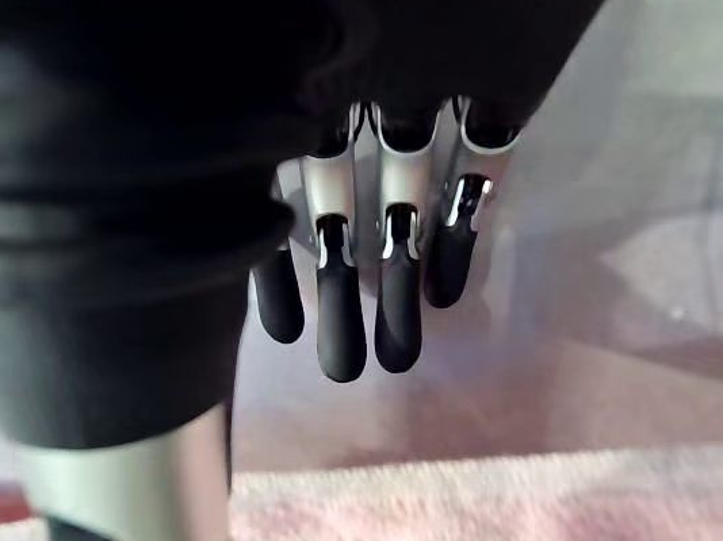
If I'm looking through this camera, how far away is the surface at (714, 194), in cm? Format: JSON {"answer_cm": 12.6}
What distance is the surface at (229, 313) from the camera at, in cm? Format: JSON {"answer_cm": 6.0}
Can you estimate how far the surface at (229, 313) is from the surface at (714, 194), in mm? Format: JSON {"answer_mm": 144}
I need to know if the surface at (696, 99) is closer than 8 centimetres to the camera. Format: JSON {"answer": false}
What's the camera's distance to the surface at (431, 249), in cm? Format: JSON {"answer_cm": 12.8}
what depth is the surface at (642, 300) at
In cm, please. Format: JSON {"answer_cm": 13.6}
